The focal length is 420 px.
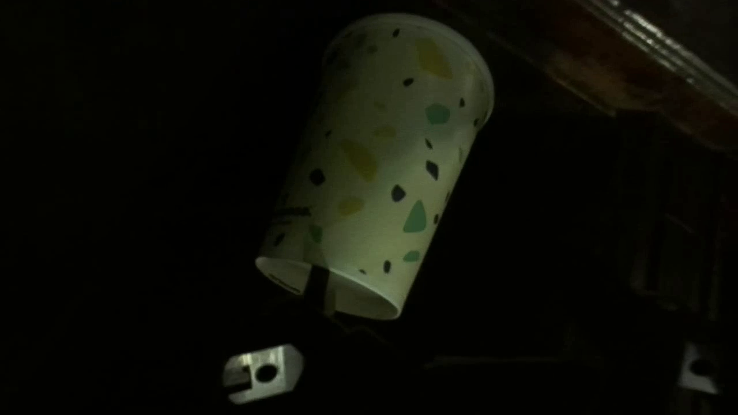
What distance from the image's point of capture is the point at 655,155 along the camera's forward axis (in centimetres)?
17.3

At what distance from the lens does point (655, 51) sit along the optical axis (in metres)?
0.157

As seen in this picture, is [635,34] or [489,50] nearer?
[635,34]

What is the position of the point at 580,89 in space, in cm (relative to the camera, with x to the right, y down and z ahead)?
(8.8, -5.1, 17.9)

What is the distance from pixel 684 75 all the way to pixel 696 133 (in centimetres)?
3.3

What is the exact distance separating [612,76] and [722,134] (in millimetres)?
54

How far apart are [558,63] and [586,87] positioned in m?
0.017

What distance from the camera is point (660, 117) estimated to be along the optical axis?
177mm

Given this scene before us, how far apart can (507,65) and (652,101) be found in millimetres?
60

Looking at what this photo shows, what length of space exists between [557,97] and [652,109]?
3.8 centimetres

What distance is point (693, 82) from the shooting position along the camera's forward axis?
162 millimetres

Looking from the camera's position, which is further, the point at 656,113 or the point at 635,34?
the point at 656,113

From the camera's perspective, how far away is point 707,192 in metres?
0.175

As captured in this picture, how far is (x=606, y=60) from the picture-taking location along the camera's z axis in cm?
16.5

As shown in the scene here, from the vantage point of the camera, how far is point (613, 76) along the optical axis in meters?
0.170

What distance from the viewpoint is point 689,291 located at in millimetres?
157

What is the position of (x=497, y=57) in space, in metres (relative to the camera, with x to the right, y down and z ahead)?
(0.053, -0.064, 0.178)

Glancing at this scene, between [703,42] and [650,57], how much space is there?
0.016 meters

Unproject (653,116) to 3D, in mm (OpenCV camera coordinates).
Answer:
(118, -40, 177)

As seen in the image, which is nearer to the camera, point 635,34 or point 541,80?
point 635,34

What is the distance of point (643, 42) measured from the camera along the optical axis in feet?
0.510
